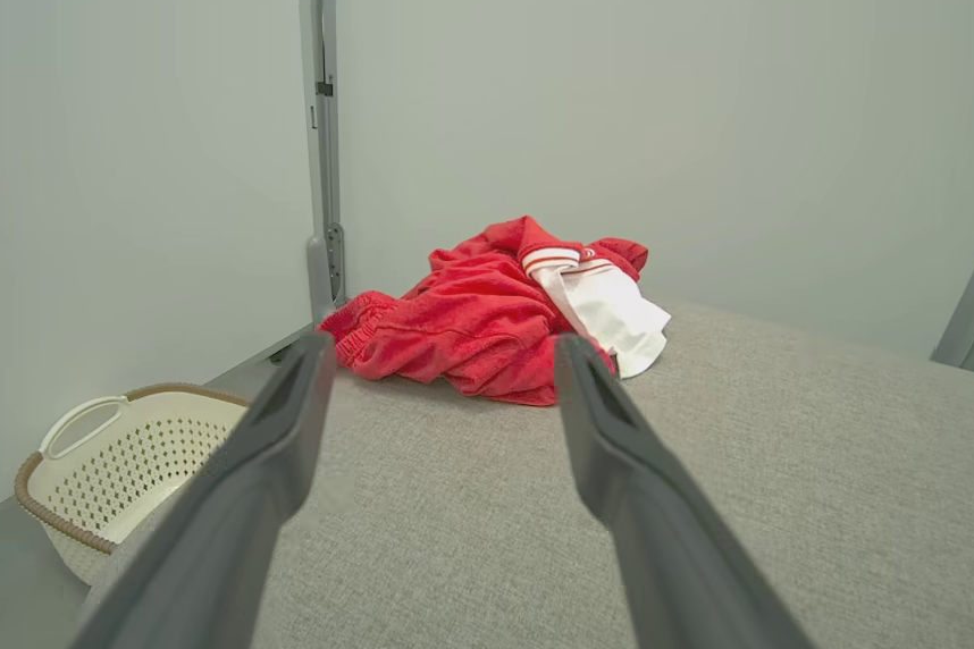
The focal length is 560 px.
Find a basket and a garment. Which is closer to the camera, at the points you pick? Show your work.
Basket: pixel (87, 499), depth ≈ 70.1 cm
Garment: pixel (485, 330), depth ≈ 35.3 cm
Depths: 35.3 < 70.1
Closer to the camera: garment
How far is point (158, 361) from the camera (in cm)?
78.4
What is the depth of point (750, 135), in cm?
71.0
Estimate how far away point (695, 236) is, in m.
0.79
